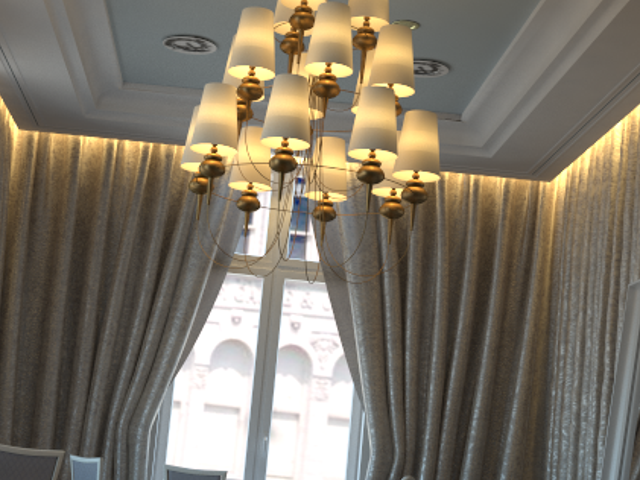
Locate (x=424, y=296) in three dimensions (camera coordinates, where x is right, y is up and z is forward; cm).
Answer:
(95, -52, 1257)

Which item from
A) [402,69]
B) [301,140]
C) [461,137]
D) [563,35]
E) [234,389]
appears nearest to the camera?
[301,140]

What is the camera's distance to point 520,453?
1218 cm

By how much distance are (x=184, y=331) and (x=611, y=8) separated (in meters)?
5.19

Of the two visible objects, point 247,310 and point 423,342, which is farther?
point 247,310

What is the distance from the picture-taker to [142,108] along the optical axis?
1173 cm

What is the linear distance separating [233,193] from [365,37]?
17.0 ft

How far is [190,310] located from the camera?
1213 centimetres

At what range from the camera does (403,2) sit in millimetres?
9182

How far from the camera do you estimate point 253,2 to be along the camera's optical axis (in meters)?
9.38

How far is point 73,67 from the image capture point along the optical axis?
1051 centimetres

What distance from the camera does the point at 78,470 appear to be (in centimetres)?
1053

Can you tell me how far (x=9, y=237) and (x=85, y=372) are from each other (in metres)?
1.45

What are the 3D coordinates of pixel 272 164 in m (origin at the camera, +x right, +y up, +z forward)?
(-0.24, 0.38, 6.91)

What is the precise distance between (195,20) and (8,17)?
1.38 metres

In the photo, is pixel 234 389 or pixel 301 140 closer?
pixel 301 140

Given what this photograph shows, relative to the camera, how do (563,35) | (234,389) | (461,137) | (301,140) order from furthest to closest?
(234,389), (461,137), (563,35), (301,140)

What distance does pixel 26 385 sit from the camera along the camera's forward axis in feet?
40.0

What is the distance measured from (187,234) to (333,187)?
14.8ft

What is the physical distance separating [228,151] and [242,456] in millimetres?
12045

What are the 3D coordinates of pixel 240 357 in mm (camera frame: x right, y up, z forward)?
(-1121, -1668, 19066)

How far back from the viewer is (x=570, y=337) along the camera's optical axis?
11.7 m
